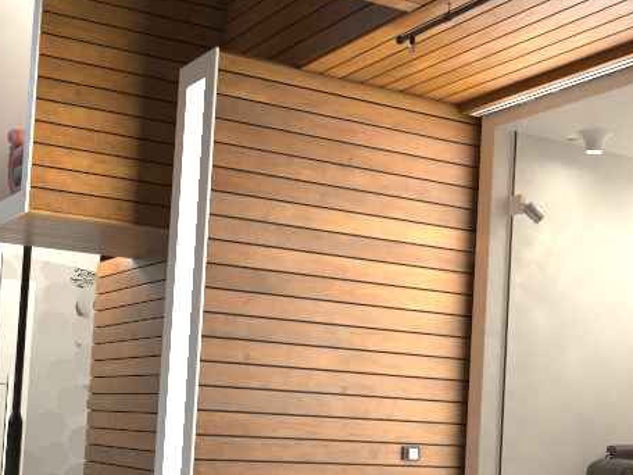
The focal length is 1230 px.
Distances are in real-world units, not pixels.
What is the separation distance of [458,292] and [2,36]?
12.7 ft

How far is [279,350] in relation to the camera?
275 inches

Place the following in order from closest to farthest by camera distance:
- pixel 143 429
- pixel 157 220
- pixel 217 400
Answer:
pixel 217 400, pixel 157 220, pixel 143 429

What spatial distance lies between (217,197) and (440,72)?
1.45 m

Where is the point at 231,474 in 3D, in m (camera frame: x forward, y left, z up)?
(6.78, 0.47, -1.30)

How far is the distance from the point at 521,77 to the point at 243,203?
1721 mm

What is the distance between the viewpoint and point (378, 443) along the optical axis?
23.6ft

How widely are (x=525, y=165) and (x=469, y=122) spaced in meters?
0.44

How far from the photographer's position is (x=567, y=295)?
7.72 meters

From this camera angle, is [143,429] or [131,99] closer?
[131,99]

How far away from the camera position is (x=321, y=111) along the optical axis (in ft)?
23.9

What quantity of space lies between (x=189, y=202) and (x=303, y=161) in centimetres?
68

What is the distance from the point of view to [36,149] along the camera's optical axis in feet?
25.4

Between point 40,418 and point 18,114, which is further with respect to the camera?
point 40,418

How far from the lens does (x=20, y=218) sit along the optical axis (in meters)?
7.97

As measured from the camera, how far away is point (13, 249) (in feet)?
36.8

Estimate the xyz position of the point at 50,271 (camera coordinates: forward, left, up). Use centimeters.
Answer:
(1086, 224, -31)

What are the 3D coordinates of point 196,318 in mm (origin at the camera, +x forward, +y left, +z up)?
(6838, 650, -448)

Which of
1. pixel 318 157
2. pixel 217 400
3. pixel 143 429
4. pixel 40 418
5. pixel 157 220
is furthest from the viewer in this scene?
pixel 40 418

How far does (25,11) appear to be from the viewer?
9.31m

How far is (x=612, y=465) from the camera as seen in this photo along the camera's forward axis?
7.08 metres

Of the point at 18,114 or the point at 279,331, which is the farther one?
the point at 18,114

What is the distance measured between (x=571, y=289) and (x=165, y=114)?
2.81 meters
